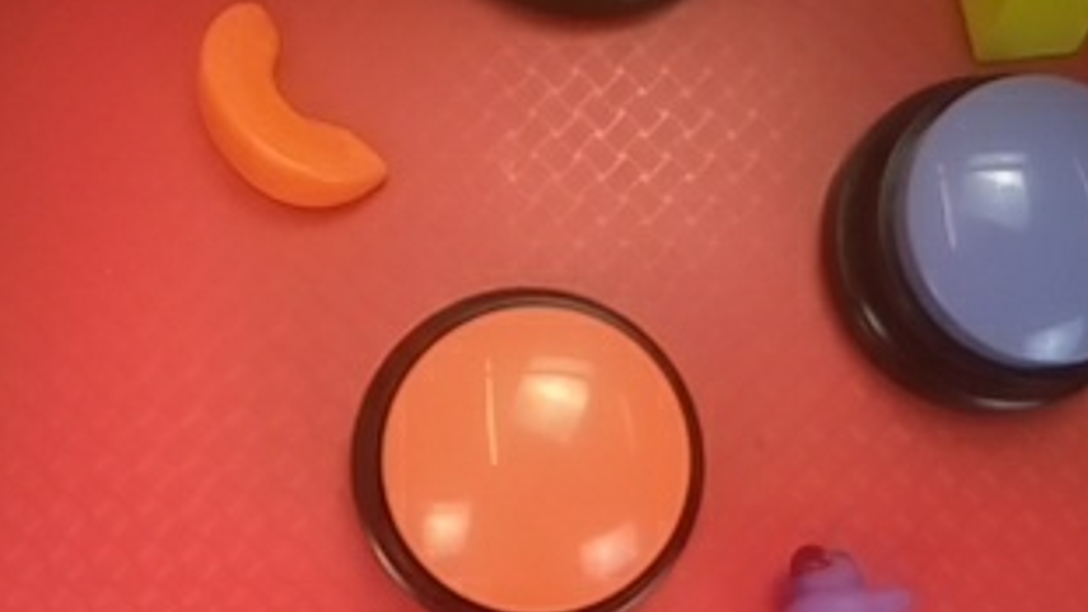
Operator: which way does the small glossy orange crescent move in the image to get to the purple-topped button near (1012,236), up or down?
Robot: down
Operator: quick one: in the image, would the red tray near (29,533) go down or up to get to the small glossy orange crescent?
Robot: up
Operator: If the purple-topped button near (1012,236) stays put, which way does the red tray near (29,533) go to reach it, right or left?
Robot: right
Operator: Which side is the orange button near (526,459) on compared to the red tray near (29,533) in the image, right or left?
Robot: right
